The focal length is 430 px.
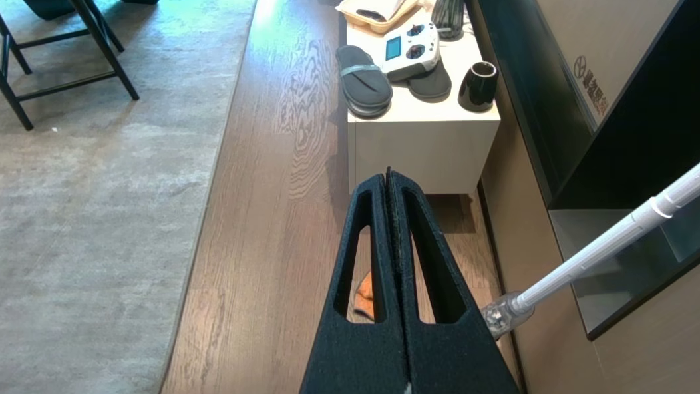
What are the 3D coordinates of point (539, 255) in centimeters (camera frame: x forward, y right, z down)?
(96.6, 43.0, 13.4)

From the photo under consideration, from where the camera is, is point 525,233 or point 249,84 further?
point 249,84

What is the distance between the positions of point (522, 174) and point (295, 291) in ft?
2.264

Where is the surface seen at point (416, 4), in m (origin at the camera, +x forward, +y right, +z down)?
(1.338, 0.203, -0.603)

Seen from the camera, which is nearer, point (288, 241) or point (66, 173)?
point (288, 241)

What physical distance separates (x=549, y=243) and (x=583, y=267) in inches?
7.76

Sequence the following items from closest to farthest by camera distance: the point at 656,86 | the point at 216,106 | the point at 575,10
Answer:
the point at 656,86 < the point at 575,10 < the point at 216,106

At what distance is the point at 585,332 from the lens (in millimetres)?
804

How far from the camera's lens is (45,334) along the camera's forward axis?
1.133 meters

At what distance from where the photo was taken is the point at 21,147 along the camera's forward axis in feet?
5.089

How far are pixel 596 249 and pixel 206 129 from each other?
1364 millimetres

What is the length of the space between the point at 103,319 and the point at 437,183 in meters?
1.017

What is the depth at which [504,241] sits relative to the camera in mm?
1183

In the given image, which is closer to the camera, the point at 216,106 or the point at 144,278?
the point at 144,278

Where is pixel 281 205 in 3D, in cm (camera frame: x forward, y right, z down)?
(140.1, -23.2, 2.9)

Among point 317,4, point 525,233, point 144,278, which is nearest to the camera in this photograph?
point 525,233

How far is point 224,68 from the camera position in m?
1.838

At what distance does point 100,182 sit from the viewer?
1.453m

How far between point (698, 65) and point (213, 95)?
155.4cm

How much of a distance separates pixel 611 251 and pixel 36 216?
5.256ft

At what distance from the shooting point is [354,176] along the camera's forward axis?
1.229 metres

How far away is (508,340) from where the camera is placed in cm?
113.1

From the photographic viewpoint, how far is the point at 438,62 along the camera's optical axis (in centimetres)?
112.7
